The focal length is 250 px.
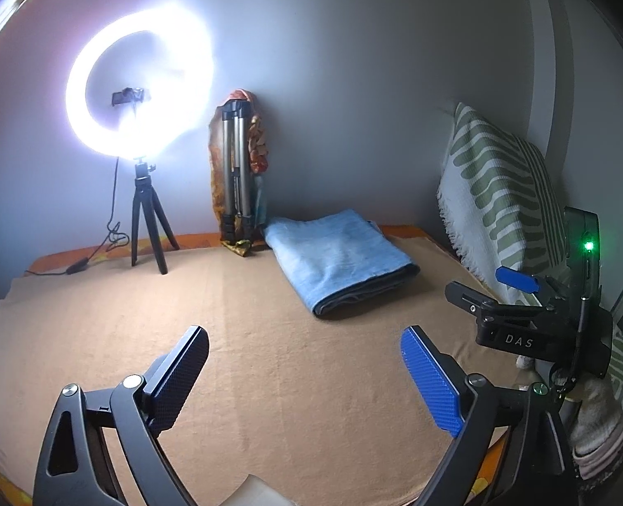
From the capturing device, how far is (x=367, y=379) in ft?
0.89

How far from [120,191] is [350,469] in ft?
2.10

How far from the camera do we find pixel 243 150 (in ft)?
1.32

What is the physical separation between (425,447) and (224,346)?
268 millimetres

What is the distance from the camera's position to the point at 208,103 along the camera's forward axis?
38.7 centimetres

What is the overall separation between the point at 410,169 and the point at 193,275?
549 mm

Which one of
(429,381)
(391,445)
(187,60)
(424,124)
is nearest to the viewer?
(429,381)

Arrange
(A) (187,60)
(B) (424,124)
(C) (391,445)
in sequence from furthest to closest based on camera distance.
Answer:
(B) (424,124)
(A) (187,60)
(C) (391,445)

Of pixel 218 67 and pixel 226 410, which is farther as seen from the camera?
pixel 218 67

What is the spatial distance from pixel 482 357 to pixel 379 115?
0.51 metres

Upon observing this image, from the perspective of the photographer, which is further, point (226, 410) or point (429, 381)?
point (226, 410)

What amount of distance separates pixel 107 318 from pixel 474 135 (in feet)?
2.78

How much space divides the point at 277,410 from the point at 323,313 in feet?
0.53

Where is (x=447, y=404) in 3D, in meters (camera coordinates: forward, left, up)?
(0.063, -0.045, -0.049)

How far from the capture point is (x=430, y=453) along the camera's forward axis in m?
0.18

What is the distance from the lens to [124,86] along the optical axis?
297mm

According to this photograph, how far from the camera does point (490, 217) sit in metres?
0.49

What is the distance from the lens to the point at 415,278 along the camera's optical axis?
1.508 ft

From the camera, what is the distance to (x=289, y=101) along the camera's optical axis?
434mm

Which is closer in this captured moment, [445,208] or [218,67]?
[218,67]

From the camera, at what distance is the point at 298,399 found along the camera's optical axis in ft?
0.78

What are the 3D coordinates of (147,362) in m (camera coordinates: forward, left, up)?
(0.243, 0.201, -0.134)

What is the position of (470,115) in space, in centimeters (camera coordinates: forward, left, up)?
(48.6, -41.0, 35.6)
